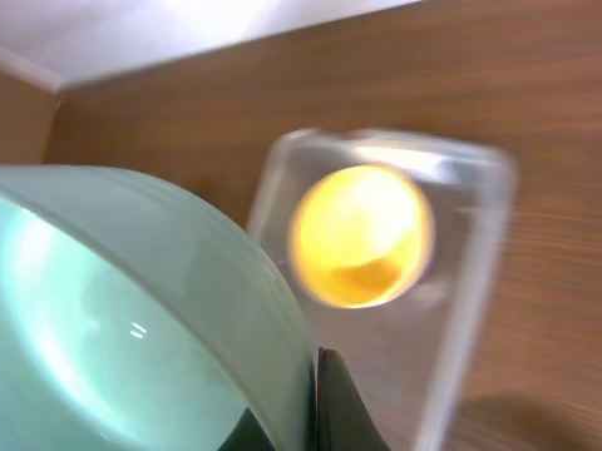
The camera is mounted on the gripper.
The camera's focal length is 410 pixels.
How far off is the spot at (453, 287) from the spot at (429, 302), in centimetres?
2.5
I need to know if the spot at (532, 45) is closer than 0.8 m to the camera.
Yes
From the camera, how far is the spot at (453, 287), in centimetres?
34.8
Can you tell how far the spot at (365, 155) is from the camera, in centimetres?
42.5
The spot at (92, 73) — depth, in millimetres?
812
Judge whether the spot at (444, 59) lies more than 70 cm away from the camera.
No
